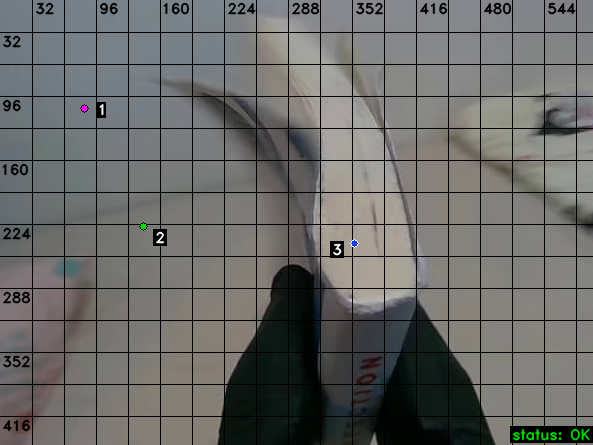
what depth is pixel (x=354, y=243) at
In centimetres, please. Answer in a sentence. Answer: Pixel (x=354, y=243) sits 6.6 cm from the camera.
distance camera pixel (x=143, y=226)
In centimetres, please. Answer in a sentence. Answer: From where the picture was taken, pixel (x=143, y=226) is about 92.9 cm away.
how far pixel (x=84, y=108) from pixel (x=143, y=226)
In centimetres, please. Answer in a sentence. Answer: The 3D distance between pixel (x=84, y=108) and pixel (x=143, y=226) comes to 26.6 cm.
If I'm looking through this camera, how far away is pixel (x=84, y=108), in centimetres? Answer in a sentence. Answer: Pixel (x=84, y=108) appears at a camera distance of 88.3 cm.
